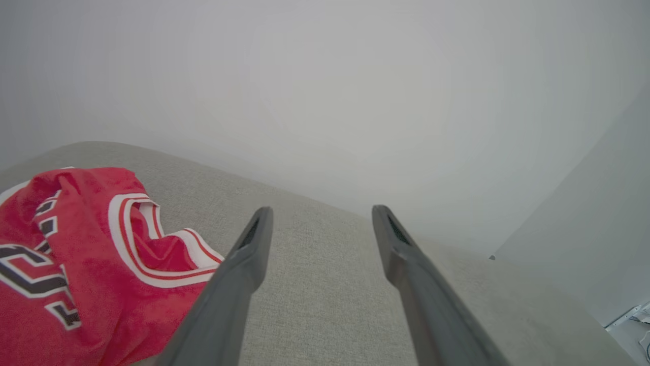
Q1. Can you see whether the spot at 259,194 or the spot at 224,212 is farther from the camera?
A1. spot at 259,194

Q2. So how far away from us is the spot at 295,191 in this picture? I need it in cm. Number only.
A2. 62.1

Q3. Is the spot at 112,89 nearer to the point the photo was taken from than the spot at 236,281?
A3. no

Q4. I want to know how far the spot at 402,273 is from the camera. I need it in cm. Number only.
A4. 7.6

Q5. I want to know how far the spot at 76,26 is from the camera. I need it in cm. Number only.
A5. 44.9

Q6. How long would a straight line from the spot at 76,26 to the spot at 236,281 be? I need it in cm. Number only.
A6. 66.1

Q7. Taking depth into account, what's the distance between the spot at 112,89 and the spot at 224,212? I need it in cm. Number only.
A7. 41.1

